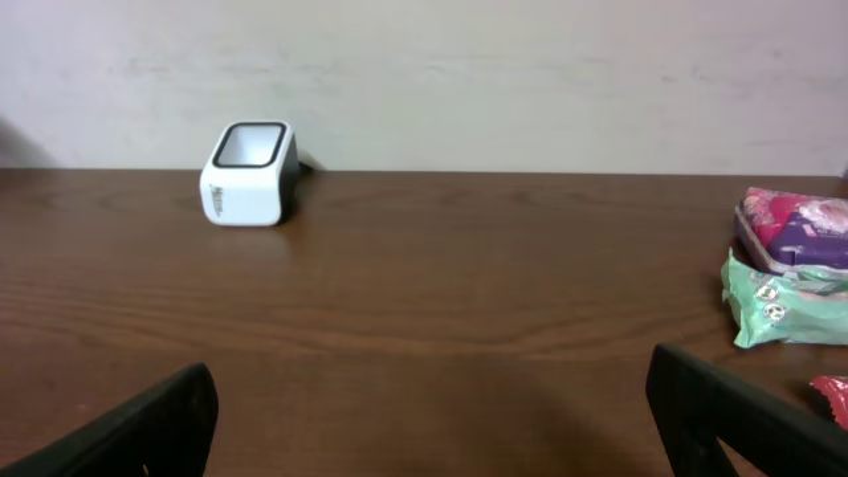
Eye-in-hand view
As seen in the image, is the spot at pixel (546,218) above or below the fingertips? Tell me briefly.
The spot at pixel (546,218) appears above the fingertips in the image.
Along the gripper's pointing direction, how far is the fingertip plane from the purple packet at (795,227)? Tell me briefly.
About 268 mm.
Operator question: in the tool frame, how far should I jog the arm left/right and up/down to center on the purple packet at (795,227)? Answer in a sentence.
Go 322 mm right and 74 mm down.
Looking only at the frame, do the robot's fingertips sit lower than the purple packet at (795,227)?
Yes.
